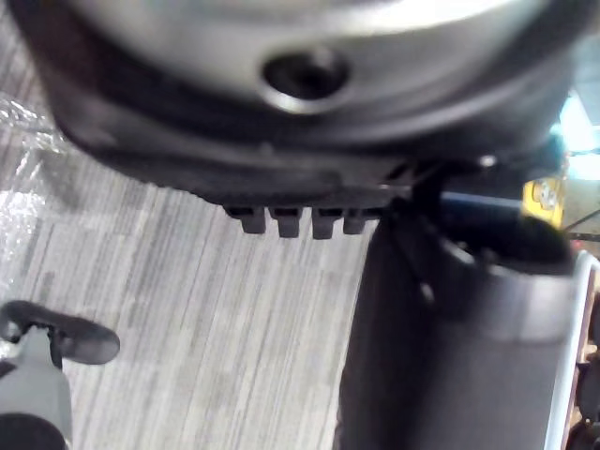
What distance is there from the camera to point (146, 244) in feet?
1.914

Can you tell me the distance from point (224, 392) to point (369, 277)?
83.0cm

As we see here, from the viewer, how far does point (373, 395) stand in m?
0.060

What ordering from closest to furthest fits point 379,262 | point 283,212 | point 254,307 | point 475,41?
point 475,41
point 379,262
point 283,212
point 254,307

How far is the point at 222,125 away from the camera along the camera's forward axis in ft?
0.153

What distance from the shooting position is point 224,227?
26.43 inches

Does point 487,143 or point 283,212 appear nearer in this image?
point 487,143

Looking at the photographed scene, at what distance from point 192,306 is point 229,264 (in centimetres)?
12.6

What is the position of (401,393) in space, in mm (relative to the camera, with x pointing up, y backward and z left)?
(-29, -53, -17)

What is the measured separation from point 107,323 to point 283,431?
657mm

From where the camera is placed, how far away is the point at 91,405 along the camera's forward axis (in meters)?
0.573

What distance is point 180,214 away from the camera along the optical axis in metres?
0.610

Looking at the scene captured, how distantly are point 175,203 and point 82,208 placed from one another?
0.157 metres

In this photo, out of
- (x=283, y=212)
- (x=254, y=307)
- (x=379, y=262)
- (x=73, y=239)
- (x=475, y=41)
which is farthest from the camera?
(x=254, y=307)

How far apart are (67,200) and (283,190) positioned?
0.615m

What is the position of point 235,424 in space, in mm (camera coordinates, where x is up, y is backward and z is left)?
(-521, -788, 216)

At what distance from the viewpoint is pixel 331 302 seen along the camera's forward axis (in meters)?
0.934

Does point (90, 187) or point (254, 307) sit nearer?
point (90, 187)

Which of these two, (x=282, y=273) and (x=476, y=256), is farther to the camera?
(x=282, y=273)

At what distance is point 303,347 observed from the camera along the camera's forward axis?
35.14 inches

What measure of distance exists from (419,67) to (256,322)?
79.2cm

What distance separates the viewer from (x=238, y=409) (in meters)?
0.786

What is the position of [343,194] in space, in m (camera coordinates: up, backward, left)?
(0.011, -0.070, -0.008)
